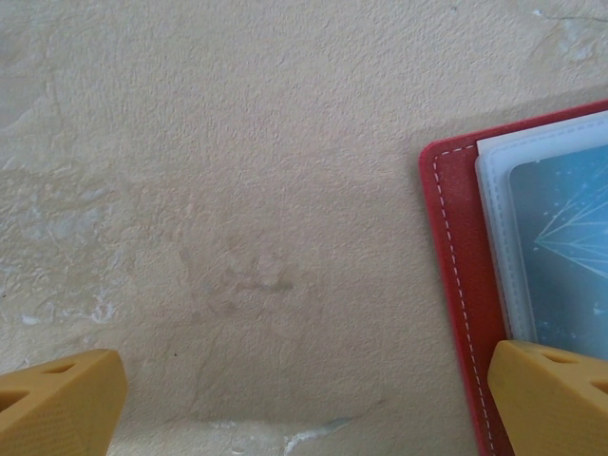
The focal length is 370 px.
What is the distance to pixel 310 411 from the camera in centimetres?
10.0

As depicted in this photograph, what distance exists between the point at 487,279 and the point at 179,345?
0.083m

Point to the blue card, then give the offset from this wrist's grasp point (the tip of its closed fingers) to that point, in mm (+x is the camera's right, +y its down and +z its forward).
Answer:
(560, 237), offset (59, -31, -10)

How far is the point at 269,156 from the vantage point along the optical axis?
97mm

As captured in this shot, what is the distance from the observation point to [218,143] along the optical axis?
0.098m

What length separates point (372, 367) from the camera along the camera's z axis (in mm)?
98

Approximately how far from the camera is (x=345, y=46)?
95 mm

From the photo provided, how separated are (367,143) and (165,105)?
0.178ft

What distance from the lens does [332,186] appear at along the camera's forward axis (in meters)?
0.097

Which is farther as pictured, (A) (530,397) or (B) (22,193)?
(B) (22,193)

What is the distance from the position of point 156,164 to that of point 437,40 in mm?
80

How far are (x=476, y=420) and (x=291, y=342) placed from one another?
0.052 m

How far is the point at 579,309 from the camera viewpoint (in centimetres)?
8.4

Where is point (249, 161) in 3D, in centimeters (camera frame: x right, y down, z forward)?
(-1.3, -1.7, 9.8)

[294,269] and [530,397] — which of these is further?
[294,269]

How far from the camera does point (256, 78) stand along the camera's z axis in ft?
0.317

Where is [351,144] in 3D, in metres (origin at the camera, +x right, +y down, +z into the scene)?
(0.013, -0.021, 0.096)
